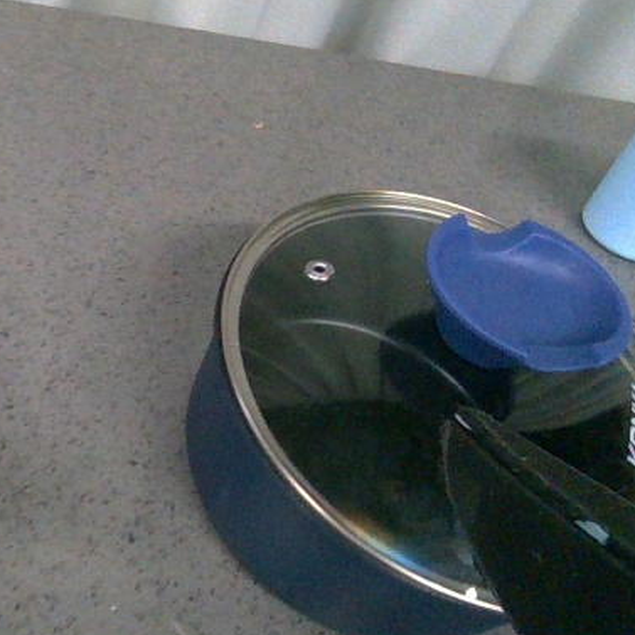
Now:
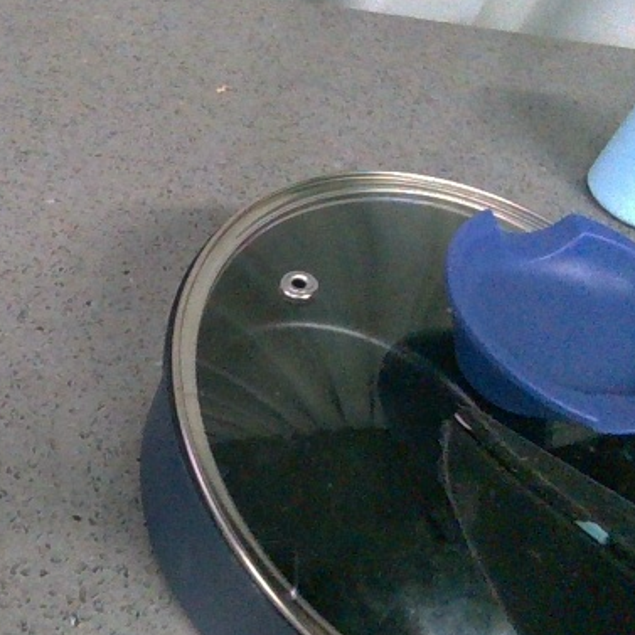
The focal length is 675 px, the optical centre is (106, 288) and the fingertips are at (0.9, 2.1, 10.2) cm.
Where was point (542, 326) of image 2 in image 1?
[502, 299]
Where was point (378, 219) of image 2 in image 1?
[382, 229]
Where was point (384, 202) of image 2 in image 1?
[389, 216]
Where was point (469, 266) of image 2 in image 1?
[443, 253]
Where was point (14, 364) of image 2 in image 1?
[82, 341]
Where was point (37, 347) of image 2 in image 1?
[101, 329]
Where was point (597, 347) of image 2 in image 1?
[540, 313]
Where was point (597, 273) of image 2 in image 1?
[544, 263]
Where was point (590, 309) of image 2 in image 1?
[538, 287]
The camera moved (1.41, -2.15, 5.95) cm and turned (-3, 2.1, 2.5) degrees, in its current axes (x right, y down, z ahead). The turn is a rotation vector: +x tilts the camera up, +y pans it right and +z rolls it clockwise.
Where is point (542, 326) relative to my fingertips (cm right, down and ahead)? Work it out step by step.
Match in image 1: (502, 299)
Lens distortion: small
Without the rotation = (502, 299) rotated by (3, -2.1, -2.5) degrees = (469, 247)
Shift in y = 247 - 326 = -79 px
Pixels from centre = 247 - 288 = -41 px
Depth = (focal length · move down - pixels from centre · move ahead) / shift = (675 · (-2.15) - (-41) · 5.95) / (-79) = (-1451.25 - (-243.95)) / (-79) = -1207.3 / (-79) = 15.3 cm
Right of the camera = (x - centre x) · depth / focal length = (542 - 106) · 15.3 / 675 = 9.9 cm
Down from the camera = (y - centre y) · depth / focal length = (326 - 288) · 15.3 / 675 = 0.9 cm
Offset = (right, down, depth) - fingertips = (9.9, 0.9, 15.3) - (0.9, 2.1, 10.2) = (9.0, -1.2, 5.1) cm
Between the fingers? no
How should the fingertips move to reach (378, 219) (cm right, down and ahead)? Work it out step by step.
Match in image 1: (382, 229)
Lens distortion: small
Without the rotation = (382, 229) rotated by (3, -2.1, -2.5) degrees = (352, 183)
Shift in y = 183 - 219 = -36 px
Pixels from centre = 183 - 288 = -105 px
Depth = (focal length · move down - pixels from centre · move ahead) / shift = (675 · (-2.15) - (-105) · 5.95) / (-36) = (-1451.25 - (-624.75)) / (-36) = -826.5 / (-36) = 23.0 cm
Right of the camera = (x - centre x) · depth / focal length = (378 - 106) · 23.0 / 675 = 9.3 cm
Down from the camera = (y - centre y) · depth / focal length = (219 - 288) · 23.0 / 675 = -2.4 cm
Offset = (right, down, depth) - fingertips = (9.3, -2.4, 23.0) - (0.9, 2.1, 10.2) = (8.4, -4.5, 12.8) cm
Between the fingers? no
